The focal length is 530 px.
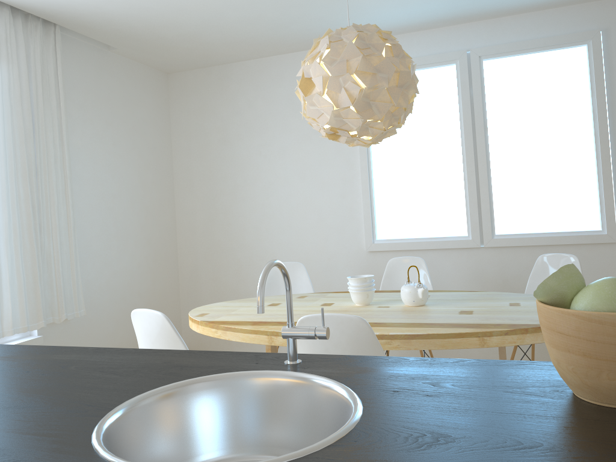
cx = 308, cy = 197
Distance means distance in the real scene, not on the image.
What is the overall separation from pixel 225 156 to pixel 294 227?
3.14 ft

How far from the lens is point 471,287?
4.27 metres

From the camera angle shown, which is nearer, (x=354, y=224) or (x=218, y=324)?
(x=218, y=324)

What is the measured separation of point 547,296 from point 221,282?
4421 millimetres

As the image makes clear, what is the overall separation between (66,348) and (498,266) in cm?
356

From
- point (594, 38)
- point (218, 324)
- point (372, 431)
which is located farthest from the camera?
point (594, 38)

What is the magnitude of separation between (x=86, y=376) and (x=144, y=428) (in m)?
0.24

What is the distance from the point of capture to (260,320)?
269 cm

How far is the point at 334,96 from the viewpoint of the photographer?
8.48ft

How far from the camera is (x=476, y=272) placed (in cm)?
426

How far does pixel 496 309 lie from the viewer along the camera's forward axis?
2593 millimetres

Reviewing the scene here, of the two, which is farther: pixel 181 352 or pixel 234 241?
pixel 234 241

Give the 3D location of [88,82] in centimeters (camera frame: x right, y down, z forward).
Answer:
(-172, -91, 419)

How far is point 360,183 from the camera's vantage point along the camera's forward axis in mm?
4579

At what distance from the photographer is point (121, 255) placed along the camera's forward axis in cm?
441

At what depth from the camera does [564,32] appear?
13.3 ft

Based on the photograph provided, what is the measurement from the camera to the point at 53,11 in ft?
11.7

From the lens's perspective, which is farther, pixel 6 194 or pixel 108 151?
pixel 108 151

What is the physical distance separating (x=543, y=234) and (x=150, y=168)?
3376 millimetres

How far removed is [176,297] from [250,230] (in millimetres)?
1000

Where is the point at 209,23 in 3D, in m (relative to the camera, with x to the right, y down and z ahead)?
(-0.73, -1.29, 3.94)

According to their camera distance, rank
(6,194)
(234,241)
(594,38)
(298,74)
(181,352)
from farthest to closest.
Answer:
(234,241), (594,38), (6,194), (298,74), (181,352)

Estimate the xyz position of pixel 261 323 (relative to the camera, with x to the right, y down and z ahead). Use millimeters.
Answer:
(-227, 617, 2596)
